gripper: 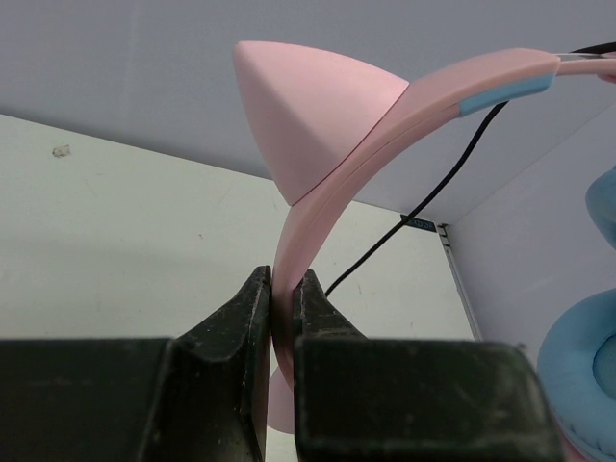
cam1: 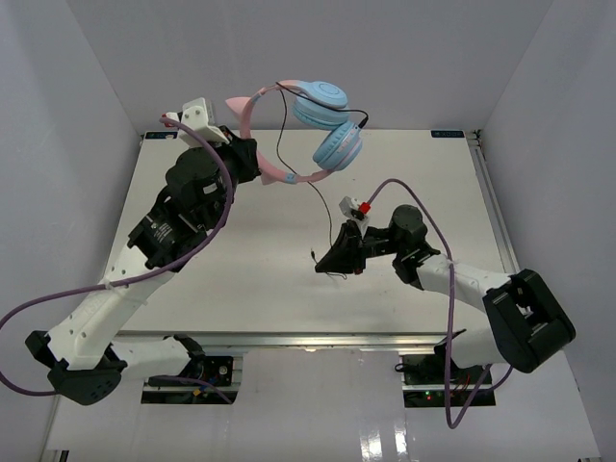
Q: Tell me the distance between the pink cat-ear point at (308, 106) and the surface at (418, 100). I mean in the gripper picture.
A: 1.1 inches.
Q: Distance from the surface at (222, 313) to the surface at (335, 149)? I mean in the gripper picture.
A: 2.0 inches.
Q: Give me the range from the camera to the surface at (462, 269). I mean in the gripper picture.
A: 37.5 inches.
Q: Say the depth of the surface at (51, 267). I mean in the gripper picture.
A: 20.6 inches.
